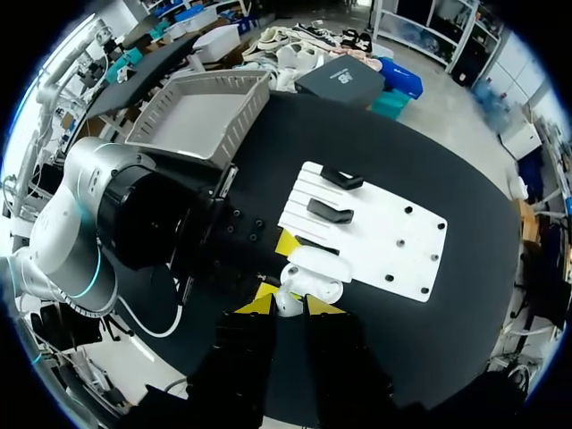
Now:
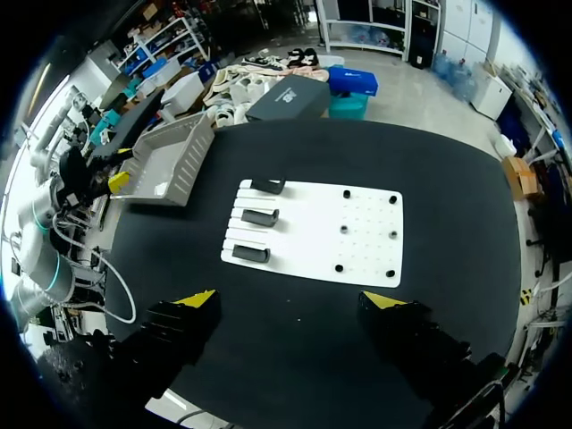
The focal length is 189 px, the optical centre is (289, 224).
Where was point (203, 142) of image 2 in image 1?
[258, 103]
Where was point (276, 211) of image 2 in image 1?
[350, 211]
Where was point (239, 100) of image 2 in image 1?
[284, 64]
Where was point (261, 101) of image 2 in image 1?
[314, 73]
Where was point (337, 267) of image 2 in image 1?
[388, 277]
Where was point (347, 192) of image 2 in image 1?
[409, 208]
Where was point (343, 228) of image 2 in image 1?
[401, 242]
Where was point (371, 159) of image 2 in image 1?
[430, 180]
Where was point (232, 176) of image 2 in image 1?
[290, 152]
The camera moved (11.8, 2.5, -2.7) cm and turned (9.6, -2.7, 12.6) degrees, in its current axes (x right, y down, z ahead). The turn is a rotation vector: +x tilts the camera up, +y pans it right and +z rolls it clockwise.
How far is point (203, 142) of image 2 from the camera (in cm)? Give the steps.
Same point in image 1: (258, 103)
Lens distortion: too large to triangulate
Depth by eye: about 40.3 cm
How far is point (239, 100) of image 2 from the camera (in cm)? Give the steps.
Same point in image 1: (284, 64)
Lens distortion: too large to triangulate
Depth by eye: about 77.2 cm
